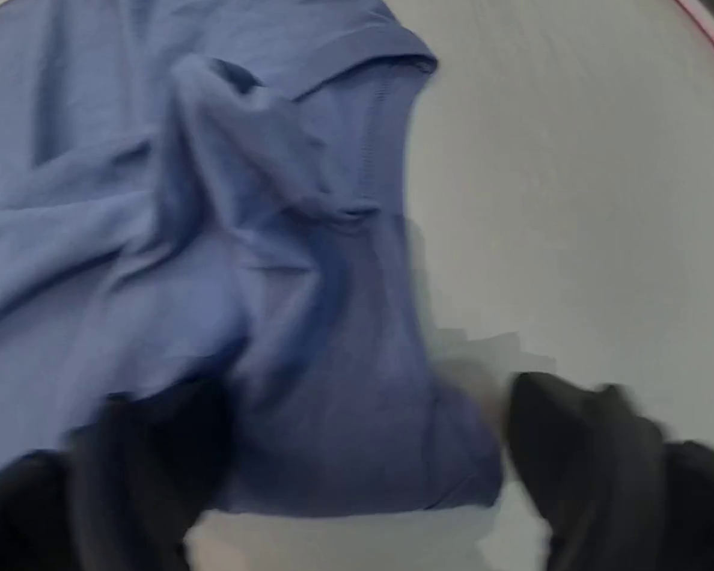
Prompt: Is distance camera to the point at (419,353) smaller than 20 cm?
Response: yep

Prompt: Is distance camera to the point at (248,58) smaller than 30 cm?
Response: yep

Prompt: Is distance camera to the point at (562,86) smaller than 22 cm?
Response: yep

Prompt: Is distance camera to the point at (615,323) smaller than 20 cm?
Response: yep

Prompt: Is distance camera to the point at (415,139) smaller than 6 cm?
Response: nope

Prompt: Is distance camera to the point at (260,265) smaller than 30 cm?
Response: yep

